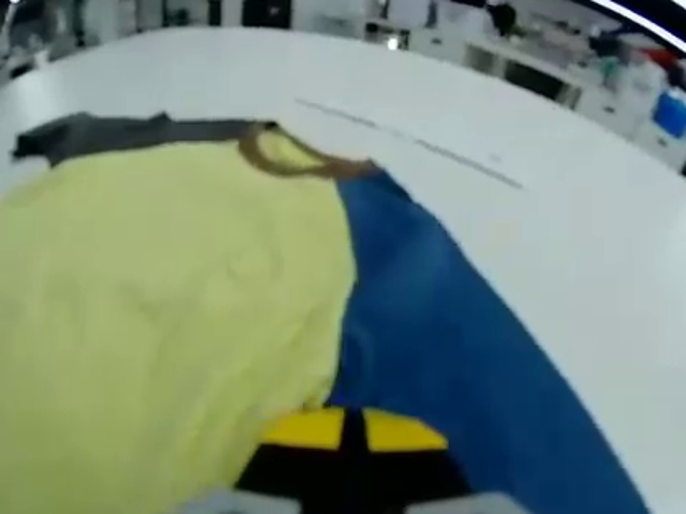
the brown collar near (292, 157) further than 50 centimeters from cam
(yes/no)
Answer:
No.
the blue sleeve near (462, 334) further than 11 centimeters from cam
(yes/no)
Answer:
Yes.
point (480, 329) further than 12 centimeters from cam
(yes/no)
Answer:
Yes.
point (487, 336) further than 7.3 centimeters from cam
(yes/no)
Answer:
Yes.
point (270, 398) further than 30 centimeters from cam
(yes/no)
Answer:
No.
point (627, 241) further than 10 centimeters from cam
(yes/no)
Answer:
Yes.
